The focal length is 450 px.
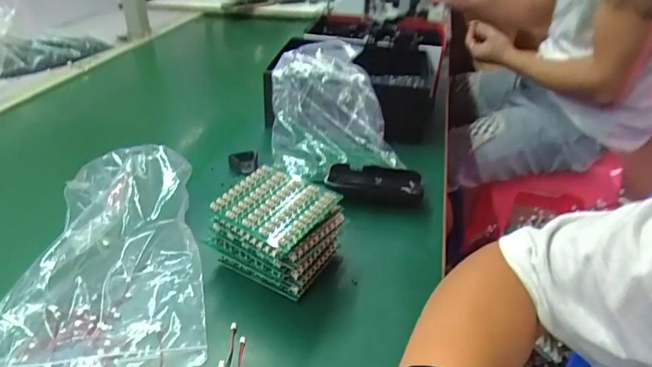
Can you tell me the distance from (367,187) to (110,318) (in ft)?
0.98

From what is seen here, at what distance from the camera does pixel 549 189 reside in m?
1.27

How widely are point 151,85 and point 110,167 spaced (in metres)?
0.85

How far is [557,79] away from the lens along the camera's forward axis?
3.939 feet

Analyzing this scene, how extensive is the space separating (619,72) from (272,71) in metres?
0.78

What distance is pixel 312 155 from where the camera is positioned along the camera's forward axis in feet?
1.86

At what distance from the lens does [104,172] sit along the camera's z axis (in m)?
0.43

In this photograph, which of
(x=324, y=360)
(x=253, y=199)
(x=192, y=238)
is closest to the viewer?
(x=324, y=360)

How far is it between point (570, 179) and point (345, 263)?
1.02 meters

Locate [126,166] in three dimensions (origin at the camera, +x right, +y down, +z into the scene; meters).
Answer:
(-0.186, -0.015, 0.416)

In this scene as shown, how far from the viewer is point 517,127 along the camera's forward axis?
108.2cm

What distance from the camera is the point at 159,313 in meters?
0.38

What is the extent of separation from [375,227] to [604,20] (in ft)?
2.46

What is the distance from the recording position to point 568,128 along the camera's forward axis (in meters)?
1.07

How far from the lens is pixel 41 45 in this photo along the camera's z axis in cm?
94.3

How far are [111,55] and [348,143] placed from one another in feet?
2.46

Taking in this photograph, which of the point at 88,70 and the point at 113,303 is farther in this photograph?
the point at 88,70

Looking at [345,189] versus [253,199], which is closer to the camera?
[253,199]

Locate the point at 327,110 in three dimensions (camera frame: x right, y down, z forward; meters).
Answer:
(0.001, -0.097, 0.598)

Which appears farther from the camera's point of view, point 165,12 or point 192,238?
point 165,12

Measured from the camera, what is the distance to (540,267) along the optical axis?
0.32 m

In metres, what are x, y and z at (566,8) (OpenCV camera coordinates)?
(0.547, -0.398, 1.030)

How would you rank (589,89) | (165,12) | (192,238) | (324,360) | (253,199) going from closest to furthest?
(324,360)
(253,199)
(192,238)
(589,89)
(165,12)
